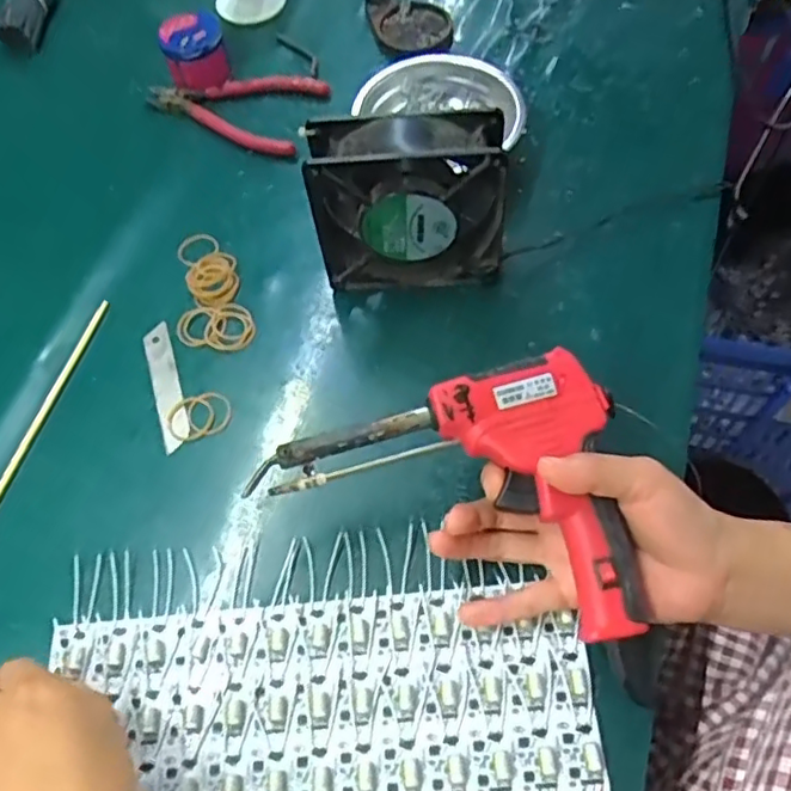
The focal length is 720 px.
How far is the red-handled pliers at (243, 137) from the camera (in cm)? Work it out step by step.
Edges: (149, 97), (329, 97)
Actual size parallel to the image plane ~ 15.1 cm
Size in pixels = 329 - 149 = 180 px
Distance = focal length * actual size / size in pixels = 720 * 15.1 / 180 = 60.4 cm
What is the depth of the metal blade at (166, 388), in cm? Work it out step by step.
Edges: (154, 327), (179, 447)
Actual size parallel to the image plane ~ 8.3 cm
Size in pixels = sqrt((179 - 154)**2 + (447 - 327)**2) = 123 px
Distance = focal length * actual size / size in pixels = 720 * 8.3 / 123 = 48.6 cm
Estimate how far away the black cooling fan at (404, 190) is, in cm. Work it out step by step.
Edges: (304, 187), (506, 187)
Actual size parallel to the image plane ~ 12.9 cm
Size in pixels = 506 - 304 = 202 px
Distance = focal length * actual size / size in pixels = 720 * 12.9 / 202 = 46.0 cm
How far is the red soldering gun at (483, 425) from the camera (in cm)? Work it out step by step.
Edges: (263, 463), (648, 627)
Actual size parallel to the image plane ~ 22.2 cm
Size in pixels = sqrt((648 - 263)**2 + (627 - 463)**2) = 418 px
Distance = focal length * actual size / size in pixels = 720 * 22.2 / 418 = 38.2 cm
